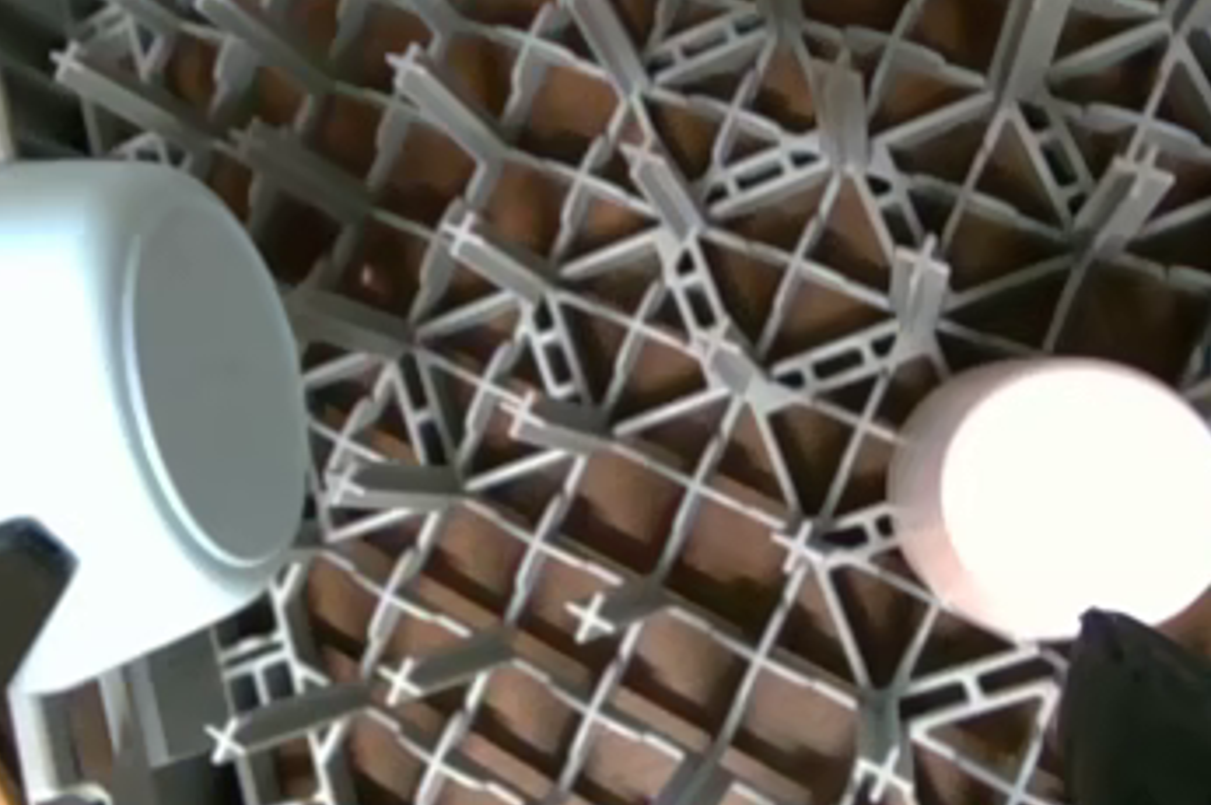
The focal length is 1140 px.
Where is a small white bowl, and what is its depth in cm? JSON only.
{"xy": [61, 334], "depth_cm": 19.9}
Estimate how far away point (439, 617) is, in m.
0.367
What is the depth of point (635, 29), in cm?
38.9
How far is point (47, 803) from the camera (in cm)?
30.7
